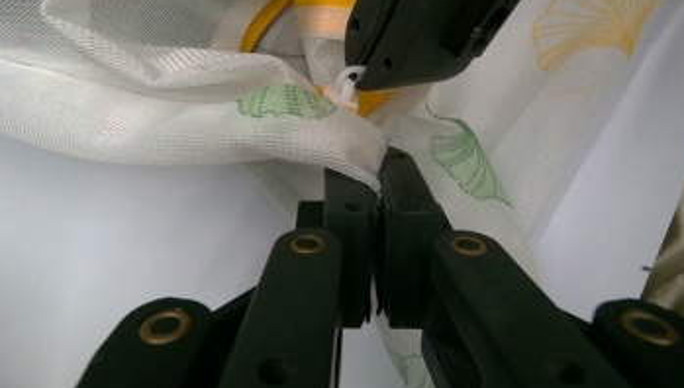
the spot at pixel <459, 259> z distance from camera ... 6.6 cm
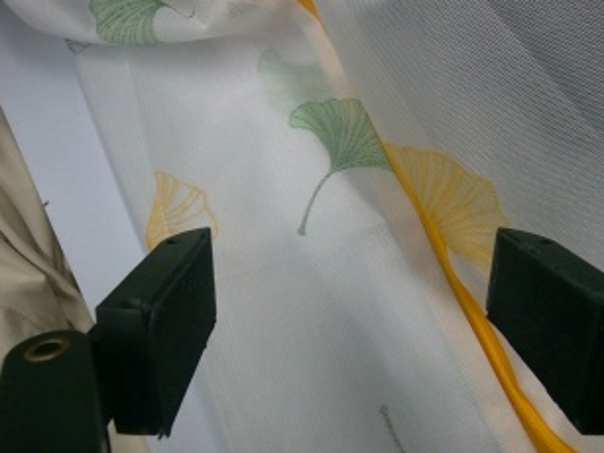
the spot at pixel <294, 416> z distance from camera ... 14.3 cm
